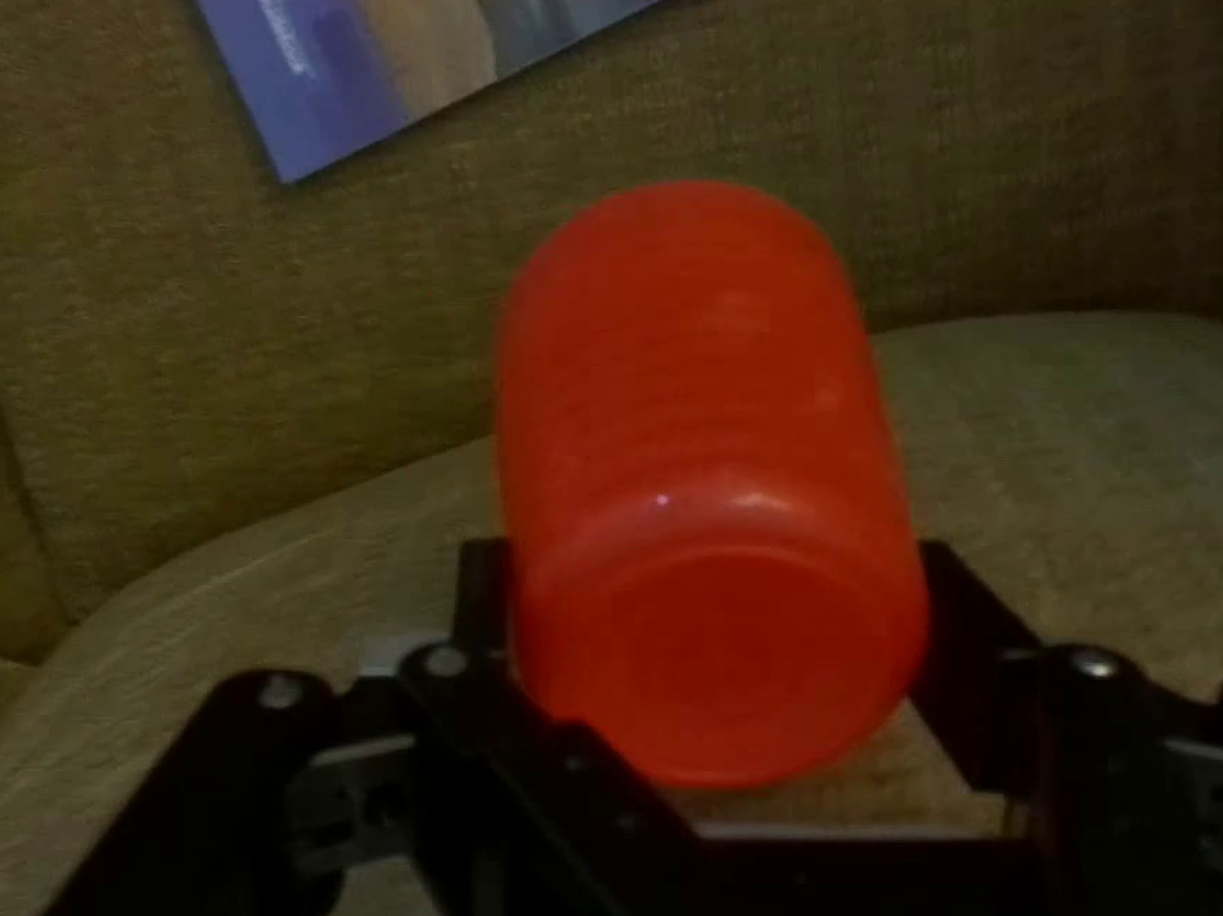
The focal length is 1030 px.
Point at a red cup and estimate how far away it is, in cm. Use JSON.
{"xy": [715, 550], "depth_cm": 13.4}
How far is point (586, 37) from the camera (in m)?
0.365
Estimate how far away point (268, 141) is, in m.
0.386
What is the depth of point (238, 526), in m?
0.447
